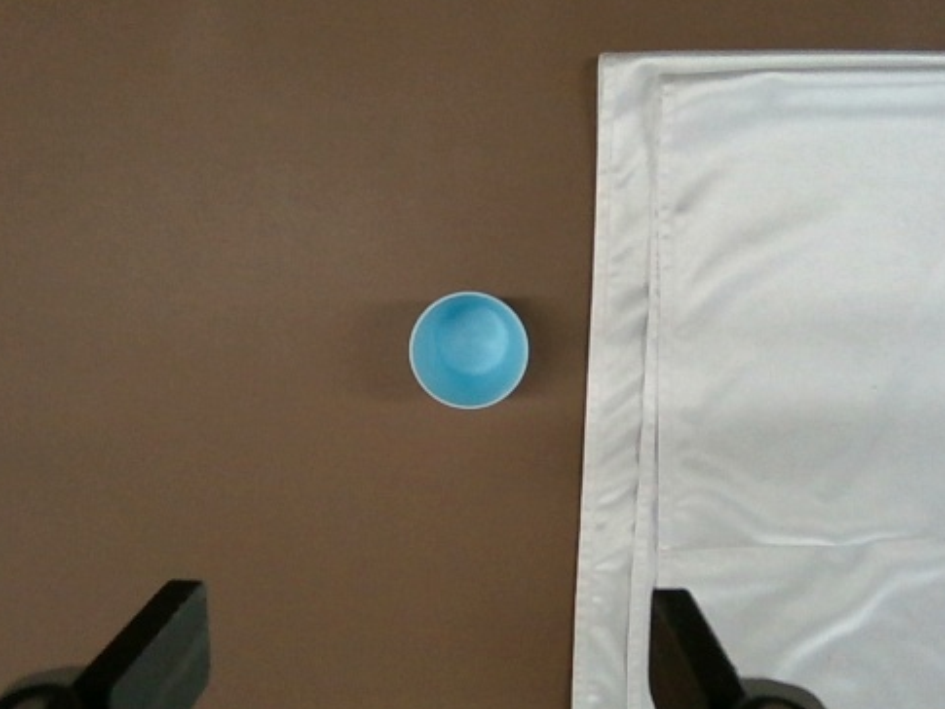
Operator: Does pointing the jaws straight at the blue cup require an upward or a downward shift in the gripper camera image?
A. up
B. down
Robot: A. up
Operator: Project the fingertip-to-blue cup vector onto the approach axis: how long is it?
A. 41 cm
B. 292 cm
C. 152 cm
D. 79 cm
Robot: A. 41 cm
